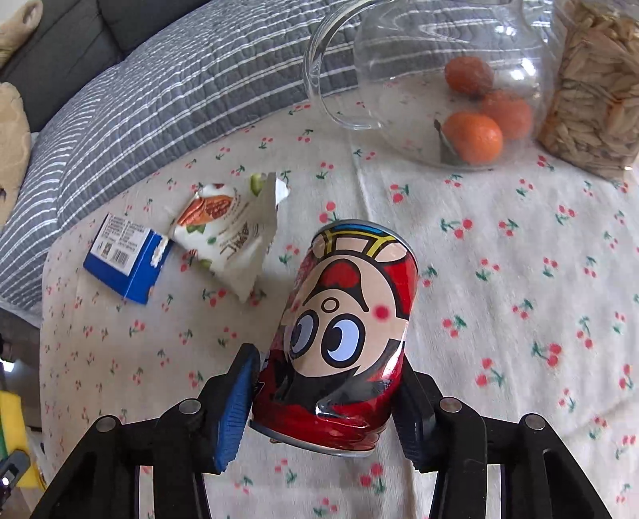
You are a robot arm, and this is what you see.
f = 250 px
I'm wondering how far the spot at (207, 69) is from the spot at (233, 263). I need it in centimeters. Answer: 21.5 cm
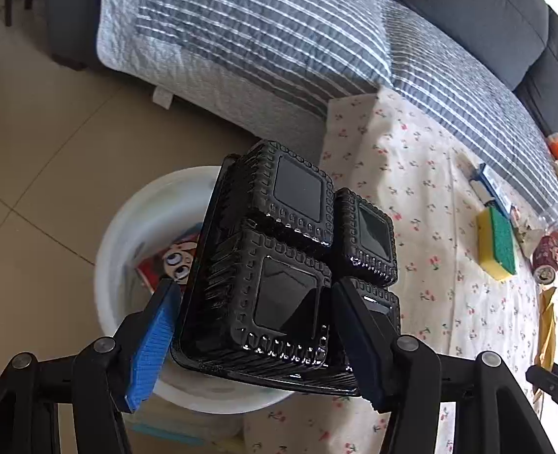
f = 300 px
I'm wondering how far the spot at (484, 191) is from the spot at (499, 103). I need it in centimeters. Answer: 36.4 cm
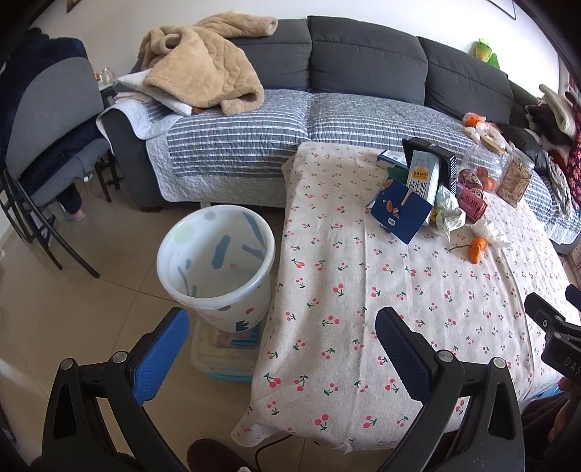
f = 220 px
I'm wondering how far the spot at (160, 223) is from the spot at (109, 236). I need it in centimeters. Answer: 29.8 cm
